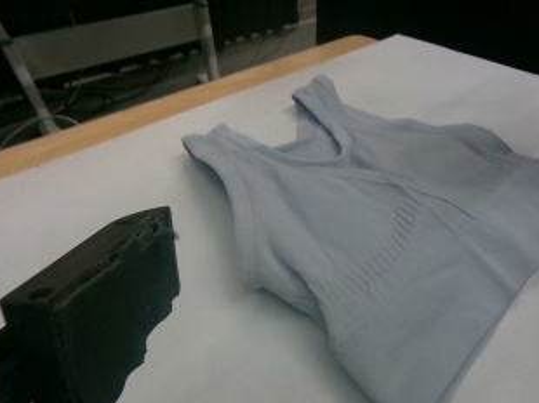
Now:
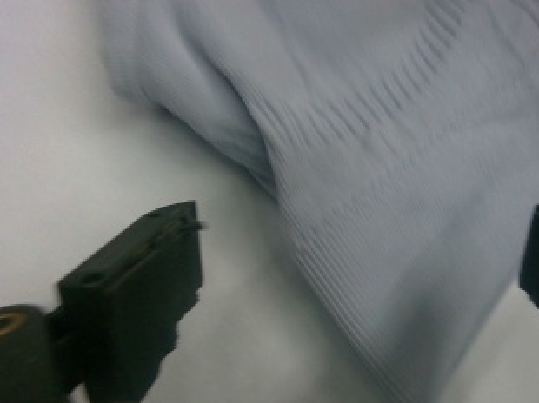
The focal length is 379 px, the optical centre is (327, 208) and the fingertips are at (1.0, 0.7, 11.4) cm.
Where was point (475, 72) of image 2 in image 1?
[427, 243]
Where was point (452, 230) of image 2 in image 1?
[424, 333]
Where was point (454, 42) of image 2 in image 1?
[412, 229]
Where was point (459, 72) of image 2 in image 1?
[417, 245]
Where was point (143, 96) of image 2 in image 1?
[256, 285]
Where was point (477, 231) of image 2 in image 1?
[440, 333]
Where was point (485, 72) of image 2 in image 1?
[433, 242]
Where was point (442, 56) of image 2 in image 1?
[407, 238]
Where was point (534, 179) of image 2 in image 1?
[477, 299]
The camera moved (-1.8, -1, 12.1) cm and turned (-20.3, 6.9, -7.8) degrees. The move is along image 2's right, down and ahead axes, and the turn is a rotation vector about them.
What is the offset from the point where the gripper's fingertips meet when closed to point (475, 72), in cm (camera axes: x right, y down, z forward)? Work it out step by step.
Match in image 1: (427, 243)
Lens distortion: small
Corrected for the turn = (427, 243) rotated by (20.3, -6.9, 7.8) degrees = (385, 118)
Disparity in x = 385 - 475 = -90 px
Pixels from centre = 385 - 327 = 58 px
Depth = (focal length * move right - pixels from centre * move ahead) / disparity = (379 * (-1.8) - 58 * 12.1) / (-90) = (-682.2 - 701.8) / (-90) = -1384 / (-90) = 15.4 cm
Right of the camera = (x - centre x) * depth / focal length = (475 - 327) * 15.4 / 379 = 6.0 cm
Down from the camera = (y - centre y) * depth / focal length = (72 - 208) * 15.4 / 379 = -5.5 cm
Offset = (right, down, depth) - fingertips = (6.0, -5.5, 15.4) - (1.0, 0.7, 11.4) = (5.0, -6.2, 4.0) cm
Between the fingers? no
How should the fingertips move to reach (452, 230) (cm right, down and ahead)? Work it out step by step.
Match in image 1: (424, 333)
Lens distortion: small
Corrected for the turn = (424, 333) rotated by (20.3, -6.9, 7.8) degrees = (365, 202)
Disparity in x = 365 - 452 = -87 px
Pixels from centre = 365 - 327 = 38 px
Depth = (focal length * move right - pixels from centre * move ahead) / disparity = (379 * (-1.8) - 38 * 12.1) / (-87) = (-682.2 - 459.8) / (-87) = -1142 / (-87) = 13.1 cm
Right of the camera = (x - centre x) * depth / focal length = (452 - 327) * 13.1 / 379 = 4.3 cm
Down from the camera = (y - centre y) * depth / focal length = (230 - 208) * 13.1 / 379 = 0.8 cm
Offset = (right, down, depth) - fingertips = (4.3, 0.8, 13.1) - (1.0, 0.7, 11.4) = (3.3, 0.1, 1.7) cm
Between the fingers? no
